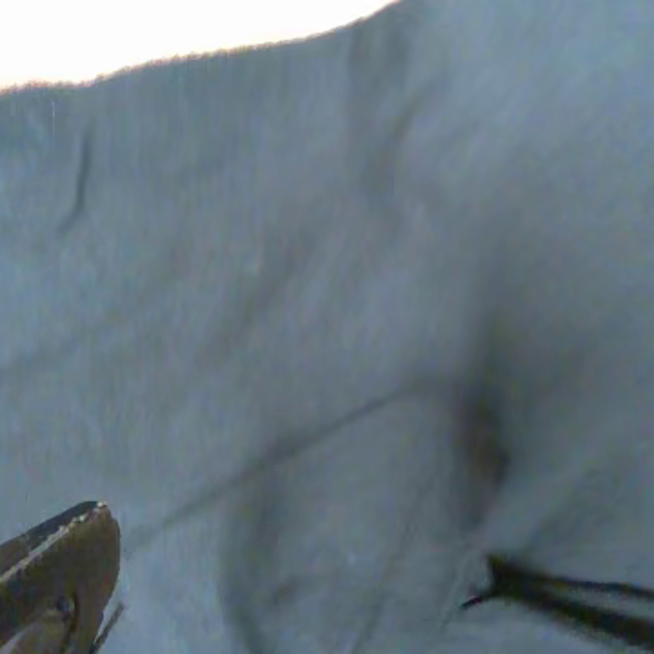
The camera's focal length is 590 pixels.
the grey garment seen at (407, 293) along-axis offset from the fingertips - 113mm
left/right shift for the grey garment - right by 4mm
